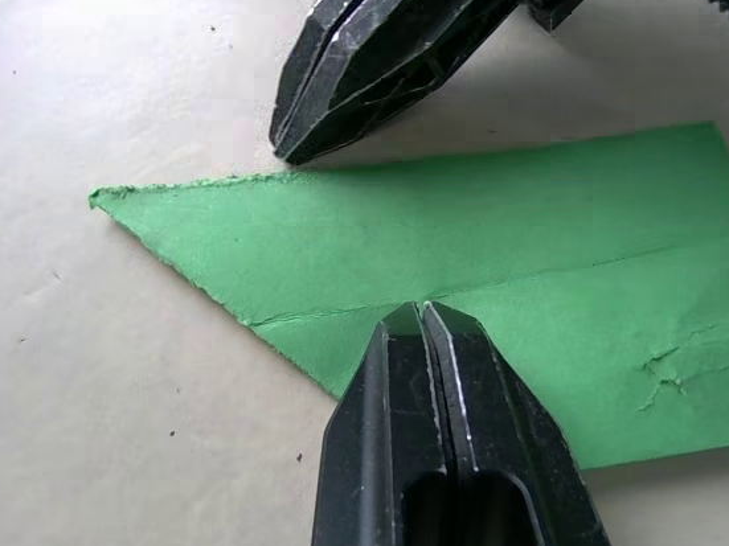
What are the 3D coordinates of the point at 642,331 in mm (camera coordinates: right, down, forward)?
(54, 11, 98)

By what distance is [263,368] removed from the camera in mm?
97

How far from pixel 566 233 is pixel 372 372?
0.062 meters

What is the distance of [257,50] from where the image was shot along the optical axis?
136 mm

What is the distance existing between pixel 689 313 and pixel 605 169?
0.037 m

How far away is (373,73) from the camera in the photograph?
10.0cm

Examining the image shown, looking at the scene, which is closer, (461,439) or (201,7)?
(461,439)

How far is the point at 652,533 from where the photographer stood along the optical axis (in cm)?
8.5

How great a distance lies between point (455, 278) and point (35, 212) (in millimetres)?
92

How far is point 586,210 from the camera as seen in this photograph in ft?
0.371

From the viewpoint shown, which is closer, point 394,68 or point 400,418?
point 400,418

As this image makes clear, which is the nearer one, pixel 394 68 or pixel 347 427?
pixel 347 427

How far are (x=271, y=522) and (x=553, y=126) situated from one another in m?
0.105

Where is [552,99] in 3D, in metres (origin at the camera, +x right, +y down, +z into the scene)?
(0.046, -0.042, 0.126)

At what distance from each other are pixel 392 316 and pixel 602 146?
0.074 meters

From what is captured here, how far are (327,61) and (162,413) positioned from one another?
7.2 cm

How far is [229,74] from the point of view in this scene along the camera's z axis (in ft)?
0.435

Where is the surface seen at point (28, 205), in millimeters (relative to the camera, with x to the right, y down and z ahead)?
(-74, -15, 116)

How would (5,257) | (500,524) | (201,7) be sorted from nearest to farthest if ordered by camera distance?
1. (500,524)
2. (5,257)
3. (201,7)

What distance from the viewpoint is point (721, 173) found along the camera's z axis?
0.115 m

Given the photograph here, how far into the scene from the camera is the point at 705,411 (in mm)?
90

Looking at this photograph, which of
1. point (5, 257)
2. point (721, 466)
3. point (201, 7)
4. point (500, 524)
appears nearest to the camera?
point (500, 524)

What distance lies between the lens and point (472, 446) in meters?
0.060
